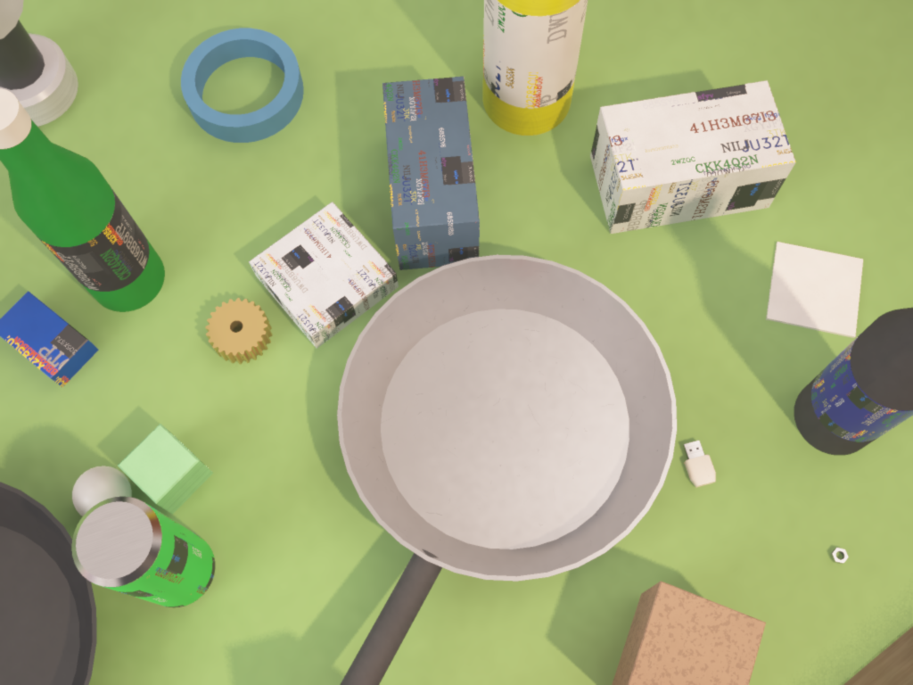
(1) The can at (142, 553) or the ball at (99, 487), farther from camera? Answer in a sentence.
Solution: The ball lies farther out.
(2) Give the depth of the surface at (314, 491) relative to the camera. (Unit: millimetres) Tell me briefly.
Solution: Roughly 704 mm from the viewpoint.
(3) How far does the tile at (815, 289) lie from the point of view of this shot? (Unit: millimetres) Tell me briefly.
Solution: Close to 752 mm.
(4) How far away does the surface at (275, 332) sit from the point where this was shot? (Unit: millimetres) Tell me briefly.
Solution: Close to 749 mm.
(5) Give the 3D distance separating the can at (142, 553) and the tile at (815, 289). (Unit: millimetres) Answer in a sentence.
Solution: It's about 530 mm.
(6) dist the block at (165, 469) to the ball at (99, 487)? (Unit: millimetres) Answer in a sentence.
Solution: They're about 47 mm apart.
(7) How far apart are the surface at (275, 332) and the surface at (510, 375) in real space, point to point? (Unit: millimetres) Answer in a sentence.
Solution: They're about 187 mm apart.
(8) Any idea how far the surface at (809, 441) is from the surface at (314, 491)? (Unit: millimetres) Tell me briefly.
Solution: Around 367 mm.
